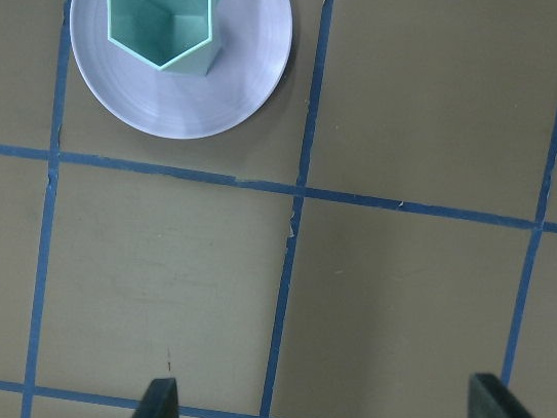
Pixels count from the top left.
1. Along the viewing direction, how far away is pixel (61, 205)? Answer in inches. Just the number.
18.5
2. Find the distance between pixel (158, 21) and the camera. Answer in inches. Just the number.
17.1
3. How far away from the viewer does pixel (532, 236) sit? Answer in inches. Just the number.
18.7
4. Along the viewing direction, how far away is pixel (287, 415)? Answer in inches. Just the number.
19.2
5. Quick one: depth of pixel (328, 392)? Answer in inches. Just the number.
19.2
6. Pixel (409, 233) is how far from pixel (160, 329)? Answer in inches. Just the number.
10.6
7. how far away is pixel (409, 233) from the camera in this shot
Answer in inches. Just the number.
18.6
